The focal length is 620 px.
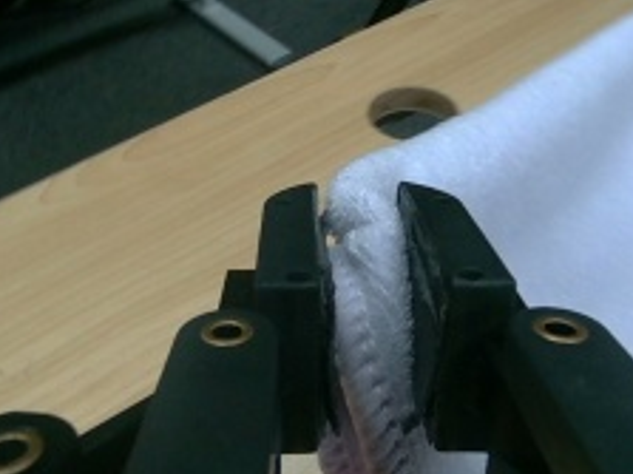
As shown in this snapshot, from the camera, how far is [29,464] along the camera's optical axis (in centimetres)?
6.0

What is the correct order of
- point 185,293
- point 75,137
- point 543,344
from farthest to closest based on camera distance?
point 75,137 → point 185,293 → point 543,344

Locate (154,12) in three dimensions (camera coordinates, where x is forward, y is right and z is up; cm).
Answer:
(174.6, -45.7, 63.4)

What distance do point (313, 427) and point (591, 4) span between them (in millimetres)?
422

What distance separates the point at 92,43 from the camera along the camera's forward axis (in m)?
1.642

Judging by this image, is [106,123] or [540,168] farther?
[106,123]

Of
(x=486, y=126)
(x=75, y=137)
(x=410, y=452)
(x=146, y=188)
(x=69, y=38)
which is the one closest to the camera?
(x=410, y=452)

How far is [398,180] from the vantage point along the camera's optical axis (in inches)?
4.80

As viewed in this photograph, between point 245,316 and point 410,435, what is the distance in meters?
0.035

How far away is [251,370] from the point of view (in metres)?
0.069

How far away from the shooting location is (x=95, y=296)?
0.268 meters

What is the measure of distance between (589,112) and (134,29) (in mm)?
1705

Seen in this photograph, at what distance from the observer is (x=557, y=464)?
0.204 feet

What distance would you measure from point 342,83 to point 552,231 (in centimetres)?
22.6

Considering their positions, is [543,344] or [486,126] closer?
[543,344]

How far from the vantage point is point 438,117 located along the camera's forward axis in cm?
34.3

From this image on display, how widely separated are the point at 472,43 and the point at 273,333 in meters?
0.356

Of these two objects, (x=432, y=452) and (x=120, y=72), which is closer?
(x=432, y=452)

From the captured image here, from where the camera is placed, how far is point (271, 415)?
0.063 metres

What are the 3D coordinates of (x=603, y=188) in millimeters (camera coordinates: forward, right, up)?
(174, 81, 14)

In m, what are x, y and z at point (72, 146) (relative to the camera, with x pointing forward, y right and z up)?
(1.364, -0.540, 0.201)

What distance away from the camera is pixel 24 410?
0.232 metres

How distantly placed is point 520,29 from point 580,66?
0.248m
